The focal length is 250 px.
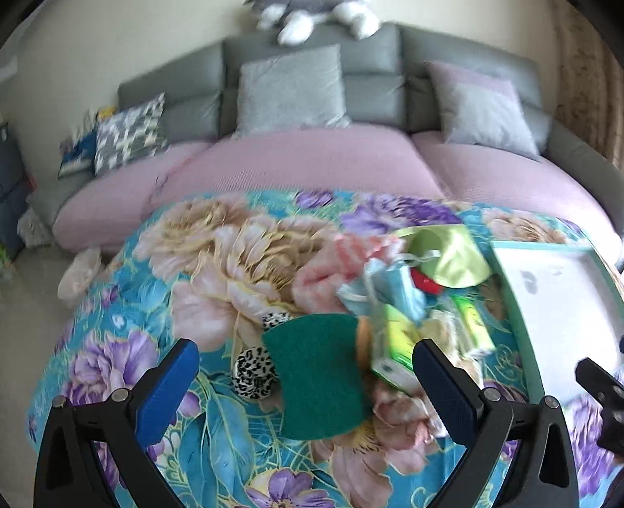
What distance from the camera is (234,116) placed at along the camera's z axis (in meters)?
0.940

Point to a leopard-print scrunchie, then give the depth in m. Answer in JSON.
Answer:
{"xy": [252, 372], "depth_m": 0.182}

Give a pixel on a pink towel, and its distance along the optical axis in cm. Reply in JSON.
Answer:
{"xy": [334, 261], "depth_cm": 25.6}

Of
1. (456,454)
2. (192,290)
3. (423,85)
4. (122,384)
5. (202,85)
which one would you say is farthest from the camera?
(202,85)

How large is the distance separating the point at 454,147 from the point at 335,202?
51.8 cm

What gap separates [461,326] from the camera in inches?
7.66

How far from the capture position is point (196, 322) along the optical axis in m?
0.260

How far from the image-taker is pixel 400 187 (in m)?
0.464

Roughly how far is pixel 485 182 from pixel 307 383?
0.583 m

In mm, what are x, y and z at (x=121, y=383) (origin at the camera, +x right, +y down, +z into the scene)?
(-219, 144, 198)

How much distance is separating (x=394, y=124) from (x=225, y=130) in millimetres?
714

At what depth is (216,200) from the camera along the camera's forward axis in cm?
46.4

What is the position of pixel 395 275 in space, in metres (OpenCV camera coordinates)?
(0.073, 0.018, 0.211)

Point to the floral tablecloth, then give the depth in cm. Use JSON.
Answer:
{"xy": [207, 438], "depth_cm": 16.8}

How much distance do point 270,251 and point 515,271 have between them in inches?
13.93

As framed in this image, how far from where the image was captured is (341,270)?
0.810 feet

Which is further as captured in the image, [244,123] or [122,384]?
[244,123]

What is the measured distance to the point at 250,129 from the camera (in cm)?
77.4

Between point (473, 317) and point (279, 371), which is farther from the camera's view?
point (473, 317)

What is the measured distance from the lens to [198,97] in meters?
0.942
